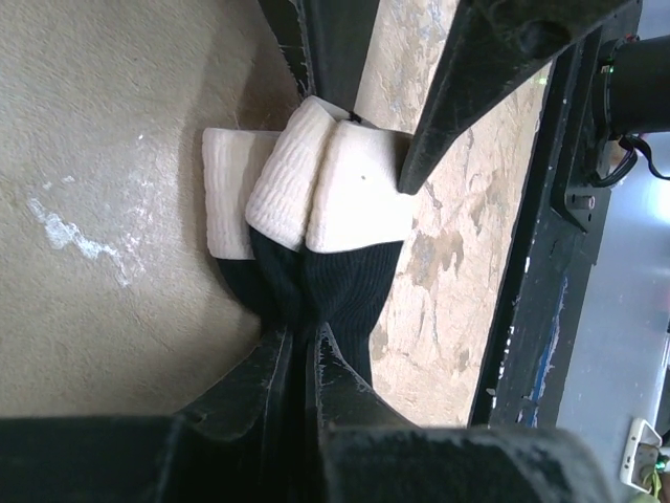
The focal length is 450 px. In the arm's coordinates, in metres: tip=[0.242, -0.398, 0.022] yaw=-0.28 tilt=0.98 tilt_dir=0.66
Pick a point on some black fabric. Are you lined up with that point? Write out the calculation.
Black fabric: at (347, 277)
Going straight down, the gripper lands at: (284, 321)
Offset right in the picture ≈ -0.002 m
Offset up in the picture ≈ 0.020 m
Picture right, in the arm's axes = (cos(yaw), sin(yaw)) = (cos(-0.28), sin(-0.28)) = (0.961, -0.276)
Picture up, in the arm's axes = (-sin(yaw), cos(yaw)) = (0.276, 0.961)
Move = offset right · picture right + offset up · picture up = -0.002 · (0.961, -0.276) + 0.020 · (0.276, 0.961) = (0.004, 0.020) m
Target = tip + move = (0.242, -0.398) + (0.004, 0.020) = (0.246, -0.378) m
Length of the move = √(0.004² + 0.020²) = 0.02040 m
Lined up (within 0.02 m)? 0.02040 ≥ 0.02, so no
